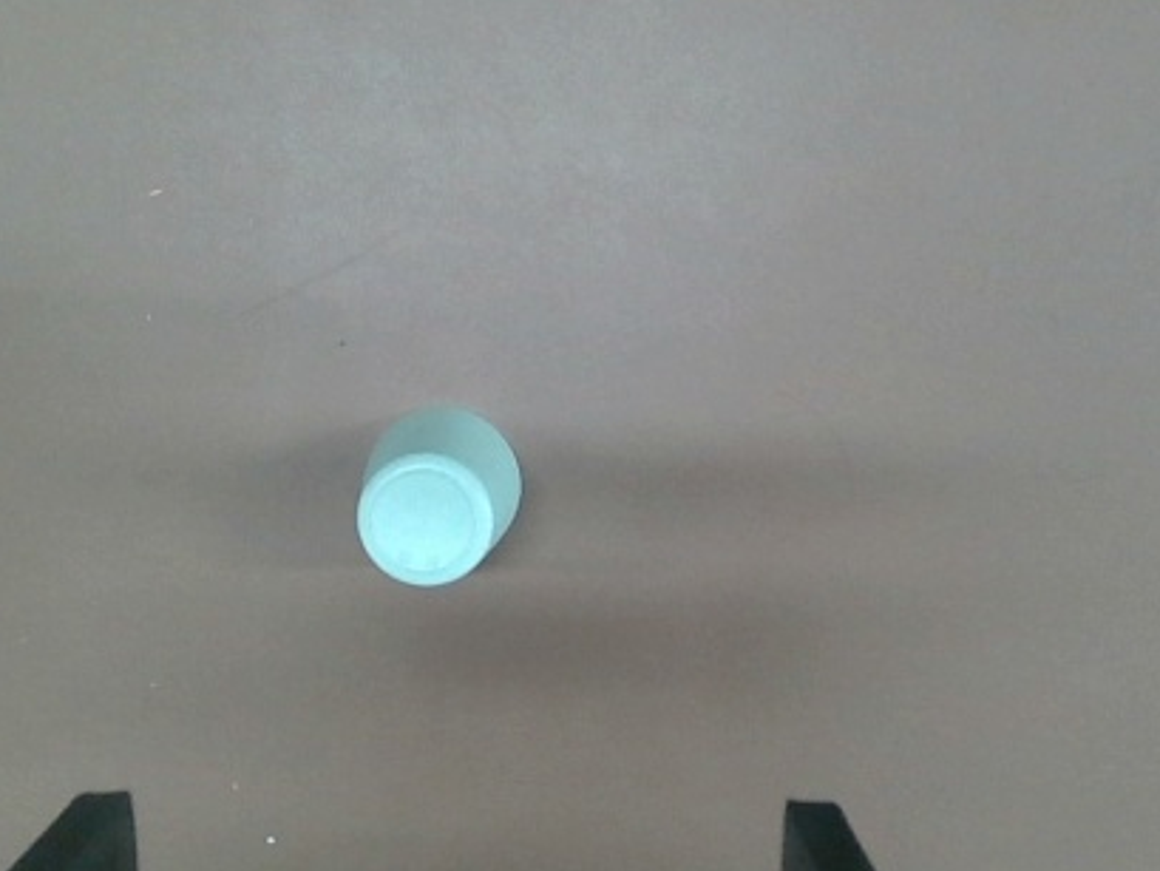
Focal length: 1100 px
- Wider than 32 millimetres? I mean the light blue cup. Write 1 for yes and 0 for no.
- 1
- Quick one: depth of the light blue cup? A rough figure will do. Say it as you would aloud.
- Four hundred forty-six millimetres.
